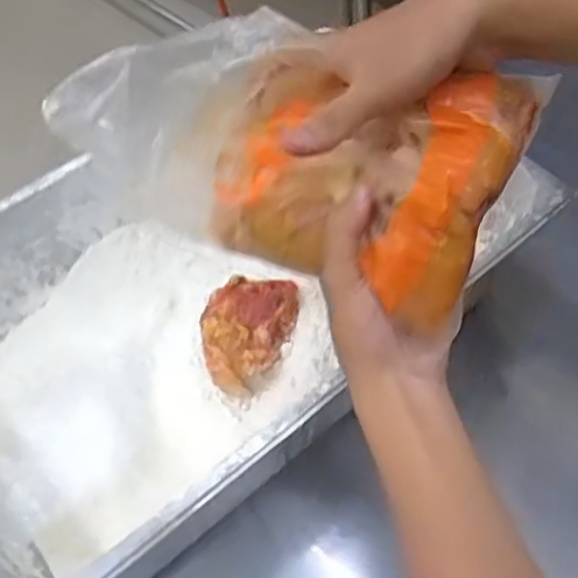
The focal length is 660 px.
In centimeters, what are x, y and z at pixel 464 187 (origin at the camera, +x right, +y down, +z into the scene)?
(9.5, -5.4, 34.9)

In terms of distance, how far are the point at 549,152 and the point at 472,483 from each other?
526mm

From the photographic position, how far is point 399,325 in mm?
366

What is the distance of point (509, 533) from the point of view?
33.6cm

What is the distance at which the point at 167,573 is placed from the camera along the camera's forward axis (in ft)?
1.817

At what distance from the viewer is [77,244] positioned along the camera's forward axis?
25.97 inches

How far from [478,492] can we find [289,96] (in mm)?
259

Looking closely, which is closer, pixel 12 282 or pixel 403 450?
pixel 403 450

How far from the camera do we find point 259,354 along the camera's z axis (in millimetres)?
580

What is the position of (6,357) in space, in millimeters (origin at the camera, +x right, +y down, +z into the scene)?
(-270, 68, 676)

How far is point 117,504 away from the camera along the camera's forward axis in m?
0.558

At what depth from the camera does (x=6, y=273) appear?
624mm

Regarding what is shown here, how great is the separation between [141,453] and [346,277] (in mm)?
303

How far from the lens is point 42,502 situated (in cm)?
53.9

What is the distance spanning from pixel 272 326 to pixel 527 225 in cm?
23.5

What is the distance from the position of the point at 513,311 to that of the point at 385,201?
38.9 centimetres

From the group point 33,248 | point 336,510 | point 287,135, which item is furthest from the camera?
point 33,248

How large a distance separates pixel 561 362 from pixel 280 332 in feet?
1.041

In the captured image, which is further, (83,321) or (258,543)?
(83,321)

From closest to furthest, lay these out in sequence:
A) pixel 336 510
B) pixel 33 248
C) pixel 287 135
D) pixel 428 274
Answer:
pixel 428 274 → pixel 287 135 → pixel 336 510 → pixel 33 248

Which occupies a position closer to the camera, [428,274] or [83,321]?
[428,274]

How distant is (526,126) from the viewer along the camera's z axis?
0.371 metres

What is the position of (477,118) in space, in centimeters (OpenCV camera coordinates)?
(10.5, -9.4, 36.0)
